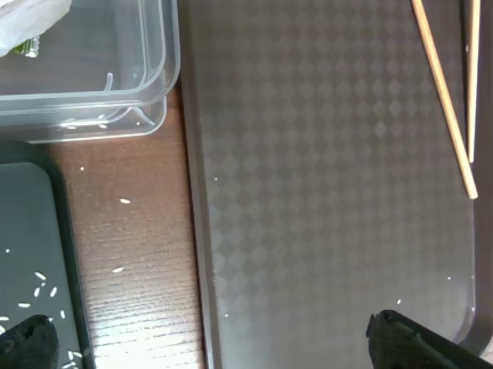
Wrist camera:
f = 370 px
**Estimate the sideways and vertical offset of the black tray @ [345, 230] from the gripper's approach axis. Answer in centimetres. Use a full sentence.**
It's 11.4 cm to the right and 8.6 cm down in the gripper's frame.

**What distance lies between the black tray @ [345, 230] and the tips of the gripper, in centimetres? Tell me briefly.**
Approximately 24.5 cm.

